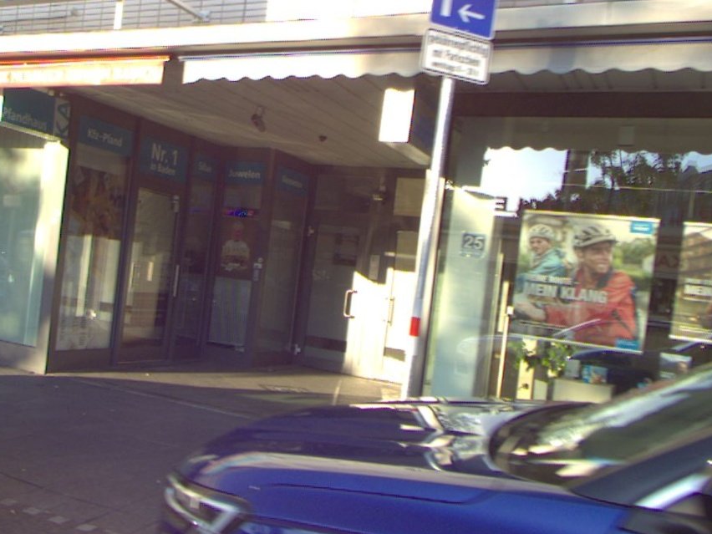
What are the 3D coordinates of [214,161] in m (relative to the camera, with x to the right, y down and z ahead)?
(-1.97, -1.41, 11.30)

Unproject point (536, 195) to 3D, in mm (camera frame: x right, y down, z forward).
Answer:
(2518, -972, 12526)

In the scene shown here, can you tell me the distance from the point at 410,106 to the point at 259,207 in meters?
5.55

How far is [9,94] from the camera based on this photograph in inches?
296

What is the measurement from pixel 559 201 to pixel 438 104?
691cm

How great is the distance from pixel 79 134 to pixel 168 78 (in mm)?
1902

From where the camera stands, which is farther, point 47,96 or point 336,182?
point 336,182

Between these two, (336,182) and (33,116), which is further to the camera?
(336,182)

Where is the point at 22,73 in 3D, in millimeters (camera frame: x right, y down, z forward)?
(-3003, -1695, 7088)

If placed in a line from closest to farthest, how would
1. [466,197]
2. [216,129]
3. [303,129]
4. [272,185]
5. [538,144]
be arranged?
[466,197] → [538,144] → [303,129] → [216,129] → [272,185]

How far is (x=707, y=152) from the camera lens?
26.6 ft

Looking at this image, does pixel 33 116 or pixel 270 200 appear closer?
pixel 33 116

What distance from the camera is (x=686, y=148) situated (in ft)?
26.2

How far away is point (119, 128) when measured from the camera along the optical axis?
9269mm

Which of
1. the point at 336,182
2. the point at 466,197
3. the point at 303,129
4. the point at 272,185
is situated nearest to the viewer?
the point at 466,197

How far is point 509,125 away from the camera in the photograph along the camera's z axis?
707 cm

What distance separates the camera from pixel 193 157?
35.3 ft

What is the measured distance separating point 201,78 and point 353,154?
4.68 meters

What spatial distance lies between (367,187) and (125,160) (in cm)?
572

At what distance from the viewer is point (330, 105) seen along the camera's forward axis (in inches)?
314

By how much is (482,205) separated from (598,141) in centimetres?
164

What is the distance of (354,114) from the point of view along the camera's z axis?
835 cm

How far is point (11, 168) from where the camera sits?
13.6m
